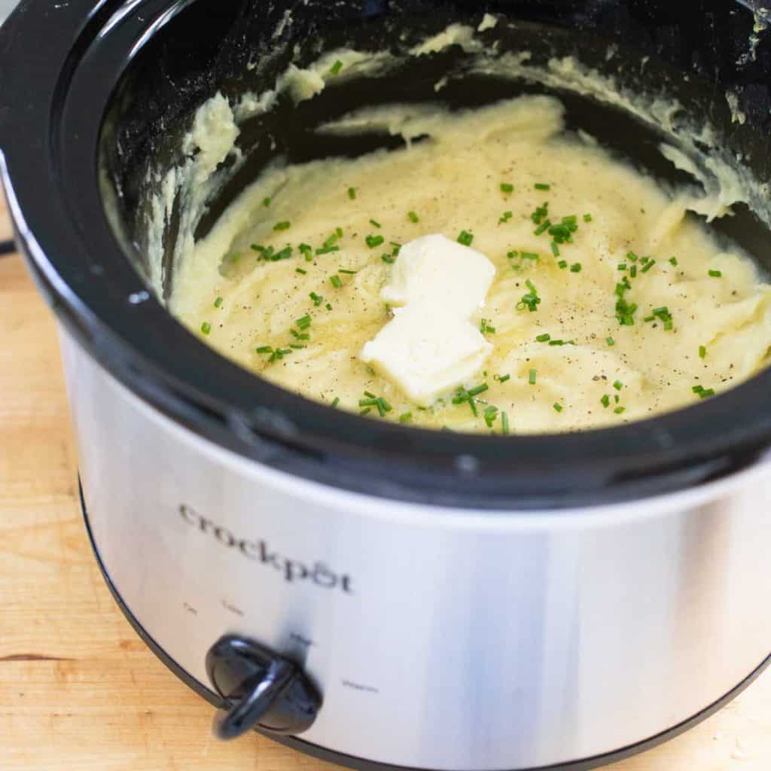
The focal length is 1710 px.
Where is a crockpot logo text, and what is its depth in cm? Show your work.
Location: (267, 554)
Edges: (180, 513), (352, 592)
Size in pixels = sqrt((352 - 180)^2 + (592 - 513)^2) = 189 px
Real size: about 5.4 cm
Distance from the camera = focal length * real size / size in pixels = 1710 * 5.4 / 189 = 48.9 cm
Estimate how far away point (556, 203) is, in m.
0.715
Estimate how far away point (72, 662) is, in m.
0.608
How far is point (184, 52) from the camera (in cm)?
59.9
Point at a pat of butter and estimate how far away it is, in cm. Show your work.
Location: (434, 318)
Edges: (415, 402), (450, 242)
Size in pixels = sqrt((450 - 415)^2 + (402 - 242)^2) = 164 px
Real size: about 6.2 cm
Distance from the camera = focal length * real size / size in pixels = 1710 * 6.2 / 164 = 64.6 cm
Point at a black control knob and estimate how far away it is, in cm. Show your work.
Location: (258, 690)
Edges: (205, 656), (312, 724)
Size in pixels = sqrt((312 - 205)^2 + (724 - 656)^2) = 127 px
Real size: about 3.8 cm
Distance from the camera = focal length * real size / size in pixels = 1710 * 3.8 / 127 = 51.2 cm
